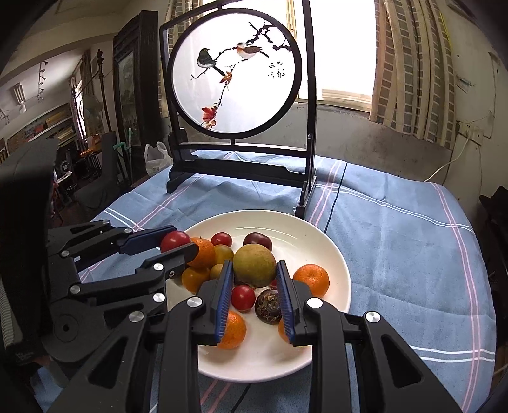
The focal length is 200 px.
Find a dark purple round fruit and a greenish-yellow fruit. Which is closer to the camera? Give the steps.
Dark purple round fruit: at (254, 237), depth ≈ 26.4 cm
Greenish-yellow fruit: at (254, 263), depth ≈ 11.2 cm
Compare the depths: 11.2 < 26.4
Closer: greenish-yellow fruit
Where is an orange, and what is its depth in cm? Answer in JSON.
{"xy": [311, 274], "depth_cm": 20.9}
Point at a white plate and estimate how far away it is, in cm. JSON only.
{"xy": [263, 357], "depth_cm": 16.7}
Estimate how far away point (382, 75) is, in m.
0.519
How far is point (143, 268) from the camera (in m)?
0.115
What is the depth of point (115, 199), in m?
1.600
